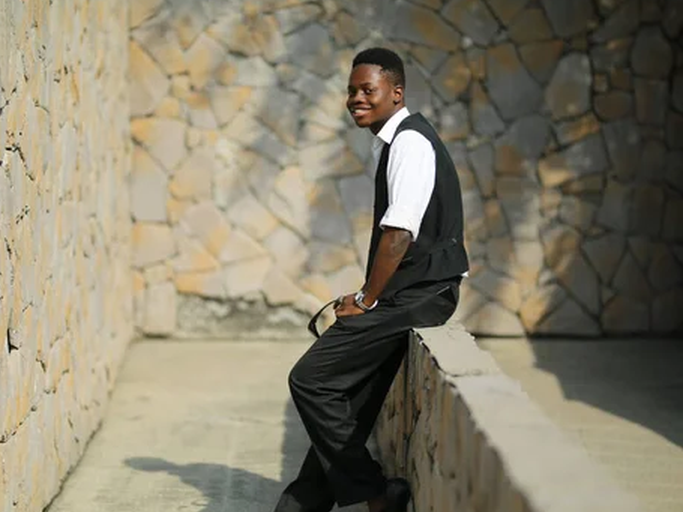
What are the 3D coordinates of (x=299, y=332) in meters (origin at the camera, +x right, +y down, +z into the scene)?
(-0.27, 0.49, 9.11)

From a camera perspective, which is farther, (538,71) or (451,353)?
(538,71)

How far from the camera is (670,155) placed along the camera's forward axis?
899 cm

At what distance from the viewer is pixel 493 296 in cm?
907

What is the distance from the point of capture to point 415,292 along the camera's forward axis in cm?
516

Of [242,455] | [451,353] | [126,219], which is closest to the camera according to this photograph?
[451,353]

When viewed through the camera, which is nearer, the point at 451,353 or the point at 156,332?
the point at 451,353

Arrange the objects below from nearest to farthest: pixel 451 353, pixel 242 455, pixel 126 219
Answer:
pixel 451 353 → pixel 242 455 → pixel 126 219

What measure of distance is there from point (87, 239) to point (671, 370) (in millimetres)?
3636

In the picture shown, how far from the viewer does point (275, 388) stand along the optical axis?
8.14 meters

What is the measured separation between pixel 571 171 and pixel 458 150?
72cm

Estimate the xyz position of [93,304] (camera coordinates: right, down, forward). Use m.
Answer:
(-1.29, 0.25, 7.38)

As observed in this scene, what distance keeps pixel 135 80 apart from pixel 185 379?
1.94 metres

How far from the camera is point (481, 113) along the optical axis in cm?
896

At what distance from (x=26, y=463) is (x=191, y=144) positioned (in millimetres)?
3760

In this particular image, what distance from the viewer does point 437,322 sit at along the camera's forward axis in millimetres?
5216

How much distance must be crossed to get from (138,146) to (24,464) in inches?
149

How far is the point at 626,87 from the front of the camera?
8954 mm

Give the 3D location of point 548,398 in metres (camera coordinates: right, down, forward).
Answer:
(1.17, 0.81, 8.08)

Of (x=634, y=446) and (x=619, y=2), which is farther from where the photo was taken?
(x=619, y=2)

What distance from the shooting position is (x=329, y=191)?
8.98 meters

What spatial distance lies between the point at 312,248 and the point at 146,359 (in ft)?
4.13

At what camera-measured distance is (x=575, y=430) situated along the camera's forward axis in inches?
299
